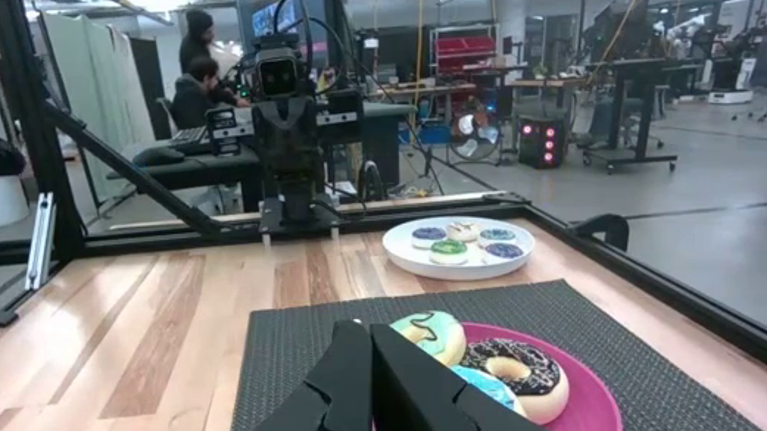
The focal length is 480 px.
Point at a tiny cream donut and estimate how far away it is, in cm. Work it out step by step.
Location: (446, 250)
Edge pixels: (430, 252), (467, 252)
Size in the image = 467 - 430 = 37 px
Real size: about 4.5 cm
Distance from the camera = focal length * real size / size in the image = 480 * 4.5 / 37 = 58.4 cm
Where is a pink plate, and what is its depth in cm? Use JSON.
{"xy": [591, 418], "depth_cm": 31.3}
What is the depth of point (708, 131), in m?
4.17
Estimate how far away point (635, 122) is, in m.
3.76
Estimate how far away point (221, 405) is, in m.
0.38
